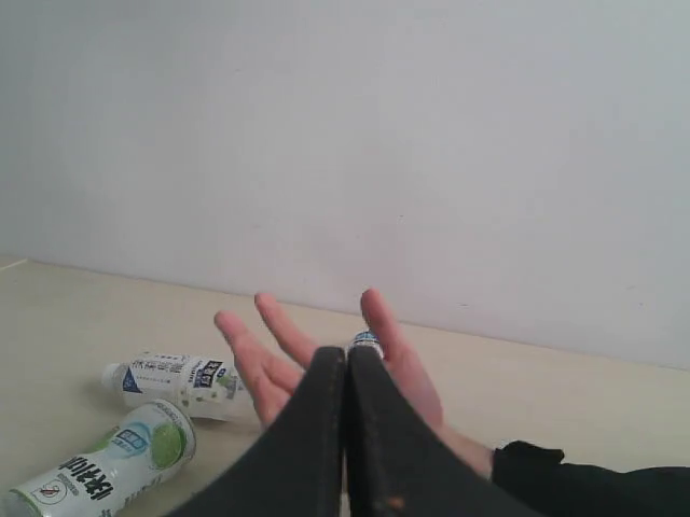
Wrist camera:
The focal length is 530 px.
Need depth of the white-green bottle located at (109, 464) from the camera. 43.7 cm or so.
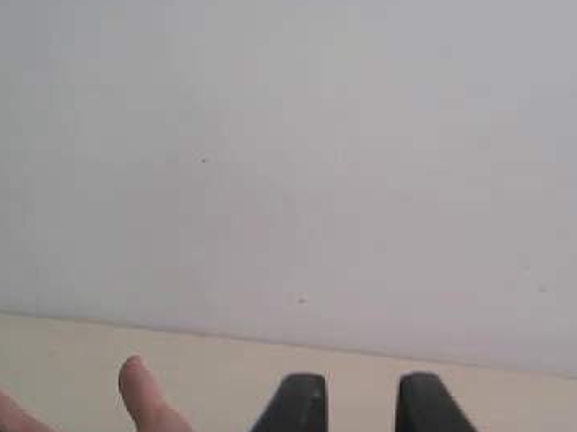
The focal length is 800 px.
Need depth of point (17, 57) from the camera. 71.7 cm or so.
